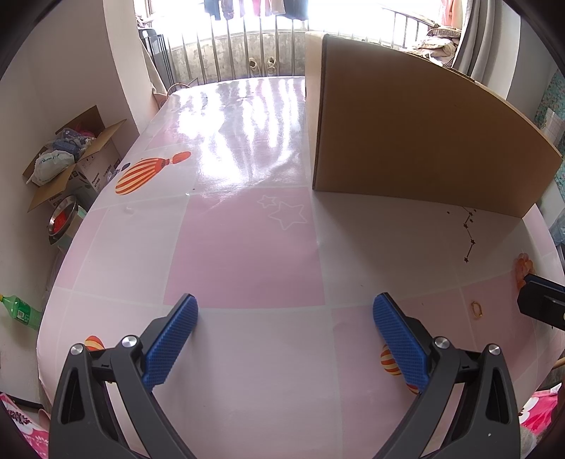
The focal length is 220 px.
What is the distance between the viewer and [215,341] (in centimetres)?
10.1

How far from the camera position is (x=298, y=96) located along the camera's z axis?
28.7 cm

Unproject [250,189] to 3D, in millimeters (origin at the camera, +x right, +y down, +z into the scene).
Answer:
(-25, -37, 164)

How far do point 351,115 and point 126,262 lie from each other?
0.179 meters

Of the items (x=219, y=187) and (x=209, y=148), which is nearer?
(x=219, y=187)

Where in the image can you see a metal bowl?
[64,219]

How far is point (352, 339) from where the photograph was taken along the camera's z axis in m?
0.100

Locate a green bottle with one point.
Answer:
[21, 311]

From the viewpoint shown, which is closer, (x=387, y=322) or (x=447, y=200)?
(x=387, y=322)

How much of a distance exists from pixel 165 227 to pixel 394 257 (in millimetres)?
162

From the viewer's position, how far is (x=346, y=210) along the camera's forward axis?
0.490 ft

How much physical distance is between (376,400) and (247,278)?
0.099 m

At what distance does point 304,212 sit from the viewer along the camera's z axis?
14.9cm

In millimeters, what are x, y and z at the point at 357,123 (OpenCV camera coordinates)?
(43, -66, 109)

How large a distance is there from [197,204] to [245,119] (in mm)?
148

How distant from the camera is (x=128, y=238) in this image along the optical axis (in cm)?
14.2

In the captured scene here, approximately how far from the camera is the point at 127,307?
110mm

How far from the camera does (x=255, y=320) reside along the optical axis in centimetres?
10.8

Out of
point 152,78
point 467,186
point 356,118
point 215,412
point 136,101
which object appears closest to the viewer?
point 215,412
